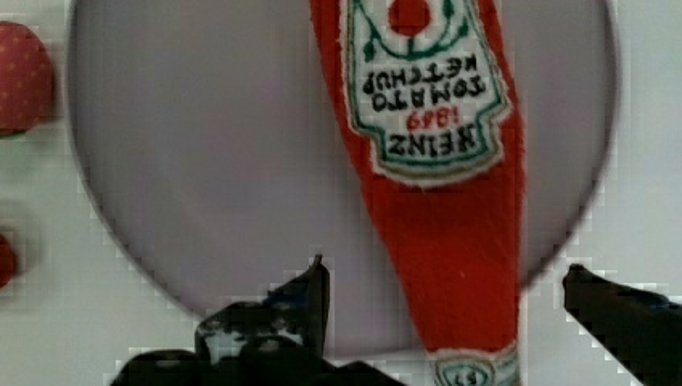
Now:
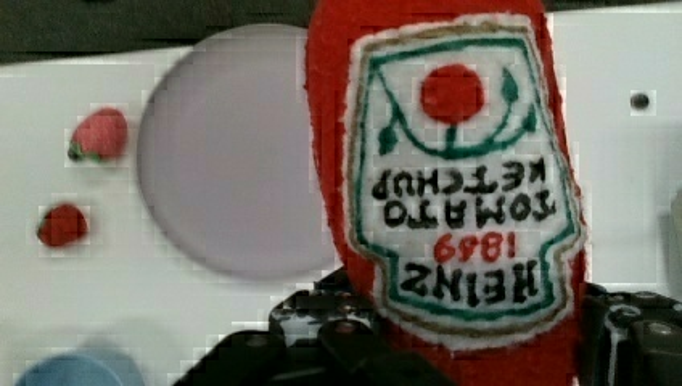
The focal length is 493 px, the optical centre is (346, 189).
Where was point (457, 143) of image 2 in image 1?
moved
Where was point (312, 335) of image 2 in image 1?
on the gripper
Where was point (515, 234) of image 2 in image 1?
moved
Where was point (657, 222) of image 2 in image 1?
out of view
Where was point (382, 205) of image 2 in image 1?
moved
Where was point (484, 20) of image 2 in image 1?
out of view
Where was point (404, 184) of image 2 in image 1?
moved
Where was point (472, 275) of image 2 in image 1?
moved
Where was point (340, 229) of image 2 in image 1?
moved
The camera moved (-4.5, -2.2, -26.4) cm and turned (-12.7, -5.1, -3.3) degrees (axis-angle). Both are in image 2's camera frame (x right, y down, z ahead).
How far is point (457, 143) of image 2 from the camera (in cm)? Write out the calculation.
Match in image 1: it moved, so can't triangulate
Depth by eye ≈ 12.6 cm
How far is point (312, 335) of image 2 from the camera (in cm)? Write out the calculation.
Match in image 1: it moves with the camera, so can't triangulate
Depth by eye ≈ 11.2 cm
